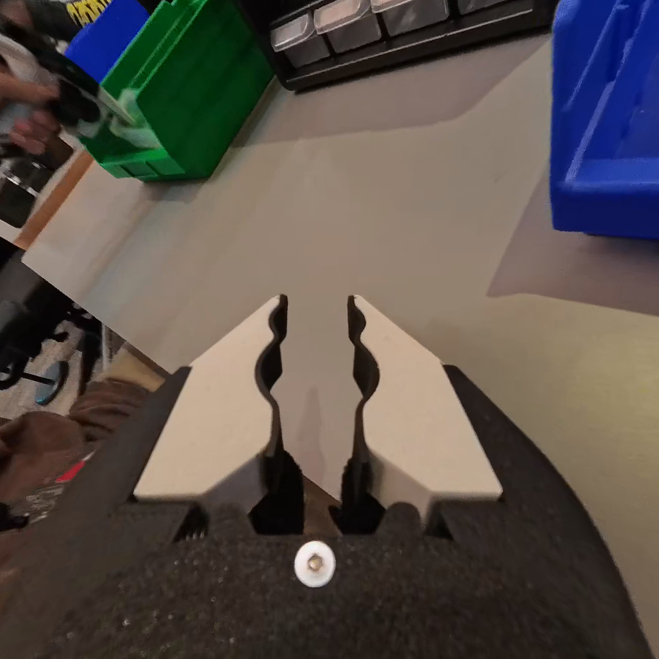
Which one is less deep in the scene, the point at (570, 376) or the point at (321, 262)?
The point at (570, 376)
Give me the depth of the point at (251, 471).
2.7 in
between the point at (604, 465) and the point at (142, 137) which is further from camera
The point at (142, 137)
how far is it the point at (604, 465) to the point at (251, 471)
5.4 in
